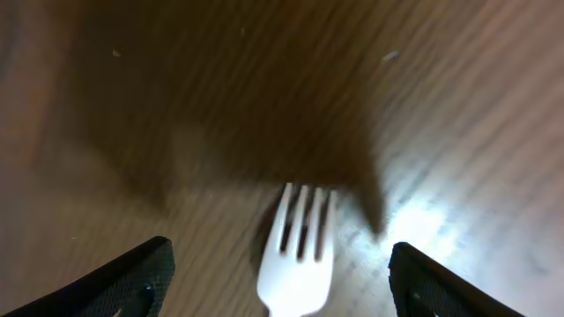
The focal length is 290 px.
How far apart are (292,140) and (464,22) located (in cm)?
5.8

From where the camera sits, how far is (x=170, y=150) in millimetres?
97

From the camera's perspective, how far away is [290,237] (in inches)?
3.97

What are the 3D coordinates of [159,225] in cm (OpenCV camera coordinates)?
(-4.6, 2.6, 10.9)

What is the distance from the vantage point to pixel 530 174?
0.091 m

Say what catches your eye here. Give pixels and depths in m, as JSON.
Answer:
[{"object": "white fork", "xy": [296, 280], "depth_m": 0.106}]

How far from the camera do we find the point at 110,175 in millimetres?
102

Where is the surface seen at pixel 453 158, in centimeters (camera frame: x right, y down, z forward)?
(5.6, 0.1, 9.1)

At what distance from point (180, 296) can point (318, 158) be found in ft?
0.280

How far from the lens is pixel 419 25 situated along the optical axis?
0.078 metres

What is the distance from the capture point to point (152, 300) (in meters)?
0.083

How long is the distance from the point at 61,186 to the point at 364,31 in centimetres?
11.7

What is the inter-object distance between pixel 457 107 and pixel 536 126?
0.024 metres

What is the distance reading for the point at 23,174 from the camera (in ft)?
0.343

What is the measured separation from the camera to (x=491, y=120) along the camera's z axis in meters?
0.085

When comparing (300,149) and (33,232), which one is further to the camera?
(33,232)
